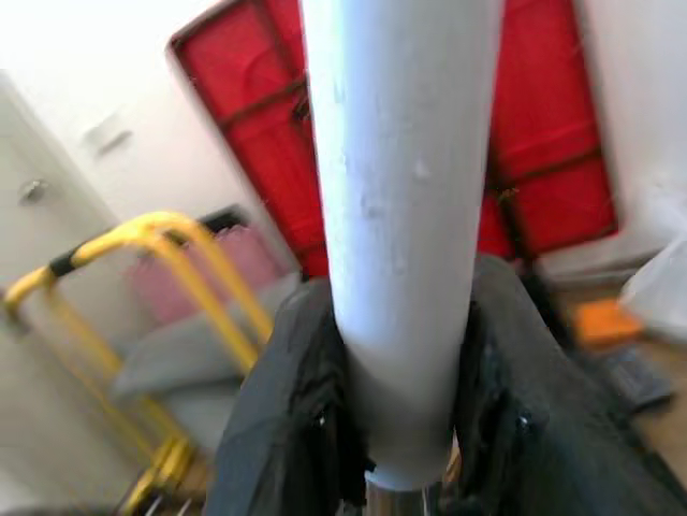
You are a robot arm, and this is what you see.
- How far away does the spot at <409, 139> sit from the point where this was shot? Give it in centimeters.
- 6.3 cm
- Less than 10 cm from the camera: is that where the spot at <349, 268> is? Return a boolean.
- true
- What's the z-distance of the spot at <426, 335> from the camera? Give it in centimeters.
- 6.5 cm
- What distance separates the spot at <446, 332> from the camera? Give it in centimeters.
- 6.7 cm
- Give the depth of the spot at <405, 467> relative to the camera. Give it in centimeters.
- 8.0 cm
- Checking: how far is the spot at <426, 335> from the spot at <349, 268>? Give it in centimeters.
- 1.6 cm
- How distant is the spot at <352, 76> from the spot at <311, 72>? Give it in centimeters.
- 0.8 cm
